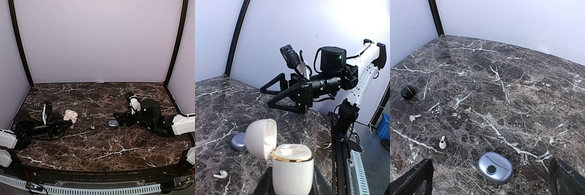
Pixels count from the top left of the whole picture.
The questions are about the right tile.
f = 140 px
TCP to the blue-grey oval case at pixel (x=494, y=167) along tool axis (inches)	2.9
